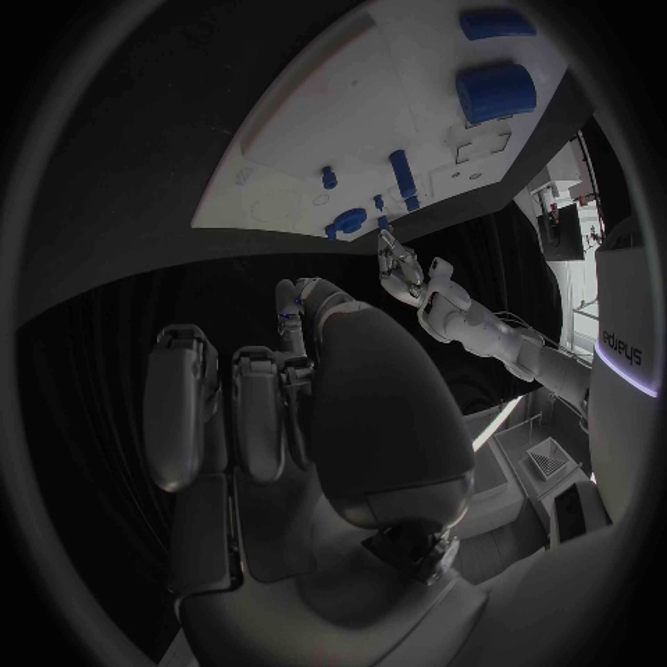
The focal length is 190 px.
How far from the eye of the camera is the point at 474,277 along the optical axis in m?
0.970

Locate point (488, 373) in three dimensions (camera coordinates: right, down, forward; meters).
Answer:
(1.083, 0.222, 0.984)

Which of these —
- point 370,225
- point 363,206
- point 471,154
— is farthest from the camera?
point 370,225

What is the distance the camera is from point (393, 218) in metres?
0.391

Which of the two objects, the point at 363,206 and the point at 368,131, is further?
the point at 363,206

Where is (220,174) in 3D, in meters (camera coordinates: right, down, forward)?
(-0.095, -0.111, 0.123)

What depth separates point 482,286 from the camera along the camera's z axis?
38.33 inches

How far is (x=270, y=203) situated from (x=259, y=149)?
10.1 cm

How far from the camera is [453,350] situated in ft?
3.366

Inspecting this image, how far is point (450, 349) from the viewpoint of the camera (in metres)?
1.030

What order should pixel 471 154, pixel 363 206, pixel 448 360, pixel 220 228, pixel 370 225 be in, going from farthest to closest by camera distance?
1. pixel 448 360
2. pixel 370 225
3. pixel 363 206
4. pixel 220 228
5. pixel 471 154

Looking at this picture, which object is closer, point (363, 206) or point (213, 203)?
point (213, 203)

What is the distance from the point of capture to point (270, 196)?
184mm

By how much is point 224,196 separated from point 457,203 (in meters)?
0.506

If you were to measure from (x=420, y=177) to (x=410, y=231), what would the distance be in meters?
0.404

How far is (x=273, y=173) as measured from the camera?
0.150 metres

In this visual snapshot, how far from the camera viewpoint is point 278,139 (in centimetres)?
10.0

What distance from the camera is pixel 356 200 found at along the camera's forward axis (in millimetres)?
257

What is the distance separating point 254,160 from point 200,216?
10.0 cm

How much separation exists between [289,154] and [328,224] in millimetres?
206

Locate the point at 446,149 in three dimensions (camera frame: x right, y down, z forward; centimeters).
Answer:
(14.1, -17.7, 15.5)

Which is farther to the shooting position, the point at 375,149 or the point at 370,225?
the point at 370,225

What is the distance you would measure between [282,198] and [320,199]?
5.5cm
